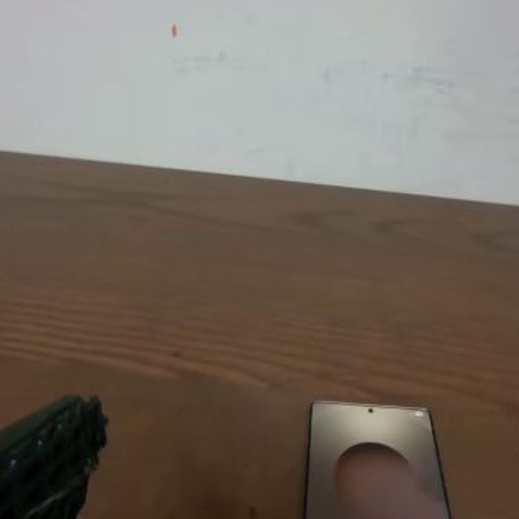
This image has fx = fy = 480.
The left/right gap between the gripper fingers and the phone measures 3.3 cm right.
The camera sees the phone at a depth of 26.8 cm.
